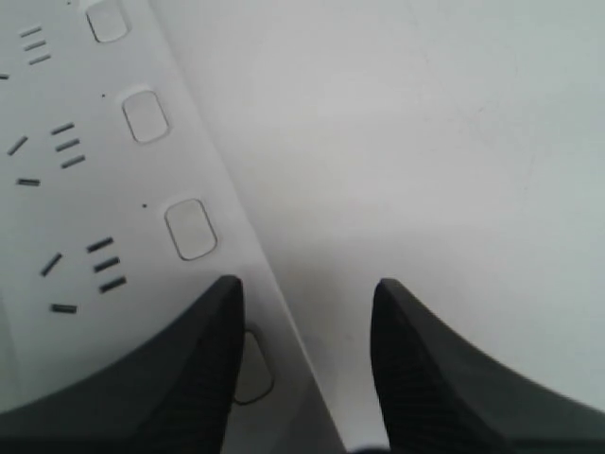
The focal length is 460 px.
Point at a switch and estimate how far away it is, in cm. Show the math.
Location: (190, 227)
Edges: (180, 202), (201, 256)
Apparent span = sqrt((201 - 180)**2 + (256 - 202)**2) = 58 px
Physical span ~ 1.7 cm
Depth = focal length * physical span / apparent span = 460 * 1.7 / 58 = 13.5 cm
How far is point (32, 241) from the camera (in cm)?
12.7
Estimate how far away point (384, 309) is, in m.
0.105
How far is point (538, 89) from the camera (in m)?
0.161
